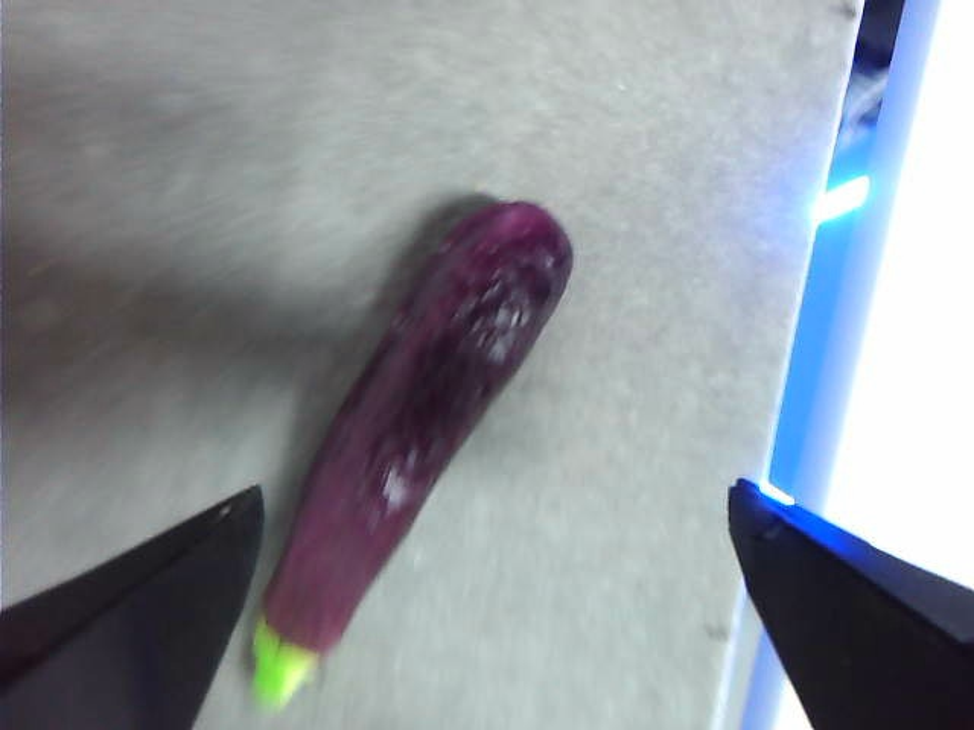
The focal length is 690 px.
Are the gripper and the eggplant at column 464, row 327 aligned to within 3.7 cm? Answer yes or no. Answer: Yes.
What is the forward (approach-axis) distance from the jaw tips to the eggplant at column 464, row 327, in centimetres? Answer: 7.1
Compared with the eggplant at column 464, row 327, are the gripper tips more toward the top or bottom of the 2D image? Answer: Bottom.
